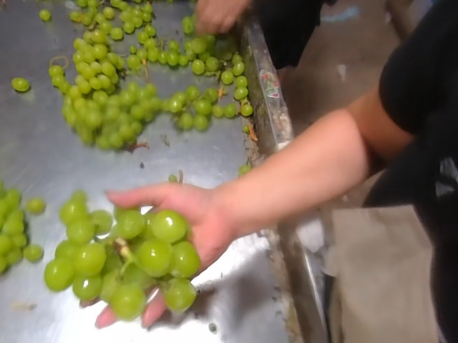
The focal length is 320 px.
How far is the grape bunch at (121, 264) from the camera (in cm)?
25.5
